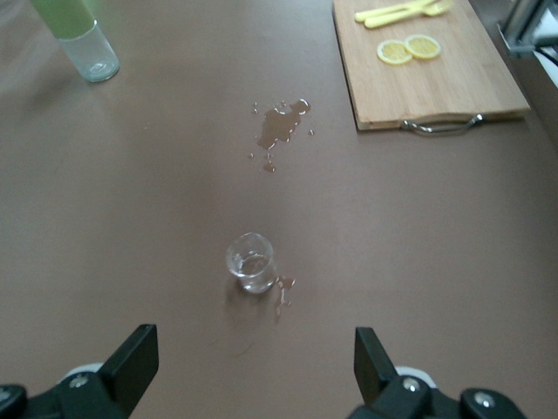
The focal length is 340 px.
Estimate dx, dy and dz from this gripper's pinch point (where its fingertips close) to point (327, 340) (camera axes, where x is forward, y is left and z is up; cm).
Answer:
(19.1, -5.9, -7.7)

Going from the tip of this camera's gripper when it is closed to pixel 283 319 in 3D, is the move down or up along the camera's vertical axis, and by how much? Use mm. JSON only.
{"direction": "down", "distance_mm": 60}

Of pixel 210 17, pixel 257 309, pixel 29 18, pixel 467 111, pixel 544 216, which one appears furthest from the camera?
pixel 29 18

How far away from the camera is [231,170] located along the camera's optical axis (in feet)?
1.577

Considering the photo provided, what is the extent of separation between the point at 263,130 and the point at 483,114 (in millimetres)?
316

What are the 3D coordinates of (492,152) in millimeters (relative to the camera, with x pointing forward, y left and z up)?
(457, -288, 80)

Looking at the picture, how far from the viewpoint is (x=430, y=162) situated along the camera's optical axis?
1.499ft

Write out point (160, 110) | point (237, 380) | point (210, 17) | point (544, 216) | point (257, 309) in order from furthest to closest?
point (210, 17), point (160, 110), point (544, 216), point (257, 309), point (237, 380)

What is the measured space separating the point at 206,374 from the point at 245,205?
20.5cm

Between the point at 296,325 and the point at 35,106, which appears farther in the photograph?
the point at 35,106

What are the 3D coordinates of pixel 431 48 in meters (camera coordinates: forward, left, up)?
(0.542, -0.242, 0.263)

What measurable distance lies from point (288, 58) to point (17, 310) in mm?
544

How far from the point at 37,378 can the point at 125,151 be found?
31.6cm

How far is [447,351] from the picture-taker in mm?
340

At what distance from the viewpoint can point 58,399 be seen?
0.098 metres

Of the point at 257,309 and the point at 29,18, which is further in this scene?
the point at 29,18

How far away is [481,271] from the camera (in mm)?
378

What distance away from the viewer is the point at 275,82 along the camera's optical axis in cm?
56.7

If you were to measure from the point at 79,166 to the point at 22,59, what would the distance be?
13.49 inches

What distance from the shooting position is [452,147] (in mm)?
467

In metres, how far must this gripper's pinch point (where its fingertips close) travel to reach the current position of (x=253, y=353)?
0.212

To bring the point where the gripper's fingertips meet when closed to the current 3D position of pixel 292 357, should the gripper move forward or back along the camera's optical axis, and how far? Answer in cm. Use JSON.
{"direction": "forward", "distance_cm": 18.6}

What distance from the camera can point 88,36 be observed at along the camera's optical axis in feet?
1.808

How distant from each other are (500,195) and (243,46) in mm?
492

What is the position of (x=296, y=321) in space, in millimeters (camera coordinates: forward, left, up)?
(368, -17, -120)

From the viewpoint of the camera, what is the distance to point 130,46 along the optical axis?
657mm
